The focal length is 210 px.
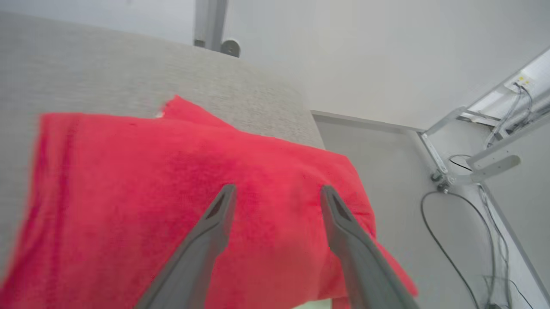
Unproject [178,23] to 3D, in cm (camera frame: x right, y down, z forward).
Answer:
(-17.5, -23.7, 37.5)

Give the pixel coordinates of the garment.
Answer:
[129,192]

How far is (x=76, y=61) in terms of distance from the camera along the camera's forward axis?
0.622 feet

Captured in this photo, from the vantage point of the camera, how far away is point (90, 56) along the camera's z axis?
200 millimetres

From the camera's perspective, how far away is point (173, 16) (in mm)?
362

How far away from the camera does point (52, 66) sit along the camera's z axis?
0.176 meters

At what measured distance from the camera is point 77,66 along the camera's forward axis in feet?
0.611

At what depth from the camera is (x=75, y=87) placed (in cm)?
17.3

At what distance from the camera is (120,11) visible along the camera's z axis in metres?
0.334

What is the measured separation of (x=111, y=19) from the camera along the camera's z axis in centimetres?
33.9

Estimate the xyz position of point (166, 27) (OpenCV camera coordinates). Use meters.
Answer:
(-0.196, -0.229, 0.374)
